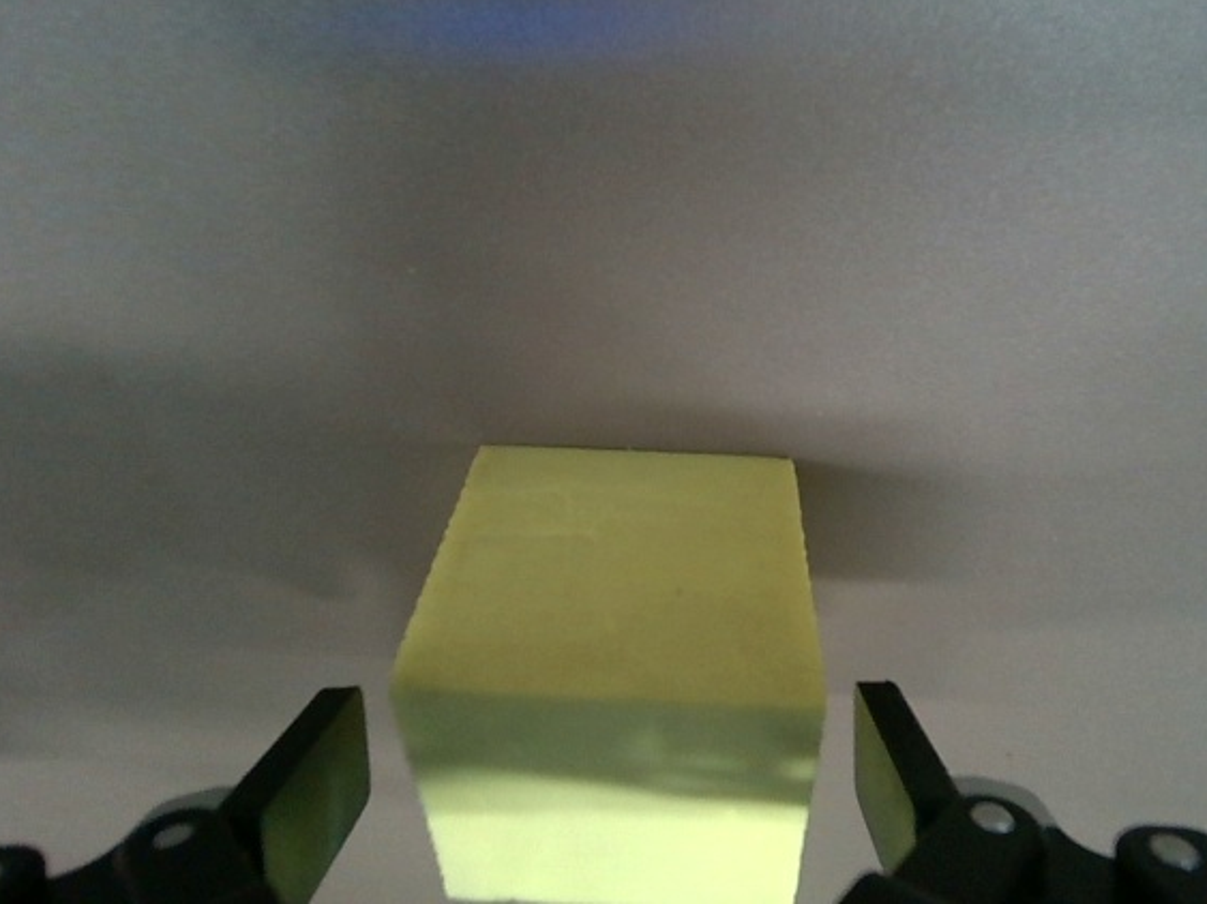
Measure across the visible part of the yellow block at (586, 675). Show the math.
True size: about 6.0 cm
Endpoints: (395, 675), (822, 675)
Apparent size = 822 - 395 = 427 px
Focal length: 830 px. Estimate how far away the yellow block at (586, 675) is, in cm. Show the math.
Depth = focal length * true size / apparent size = 830 * 6.0 / 427 = 11.7 cm
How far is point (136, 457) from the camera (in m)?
0.18
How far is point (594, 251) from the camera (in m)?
0.14
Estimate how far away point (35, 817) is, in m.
0.26
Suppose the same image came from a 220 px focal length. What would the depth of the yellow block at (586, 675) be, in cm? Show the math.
Depth = focal length * true size / apparent size = 220 * 6.0 / 427 = 3.1 cm
